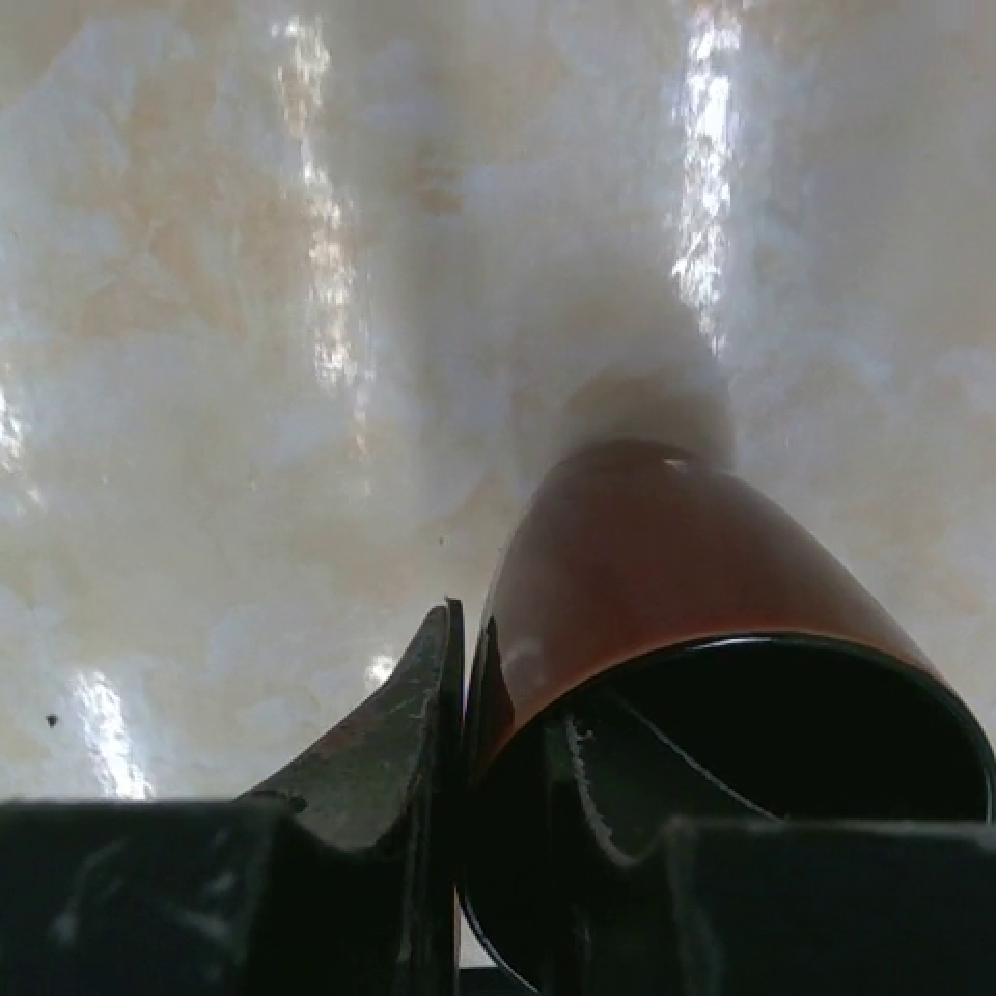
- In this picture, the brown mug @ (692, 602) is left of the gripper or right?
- Right.
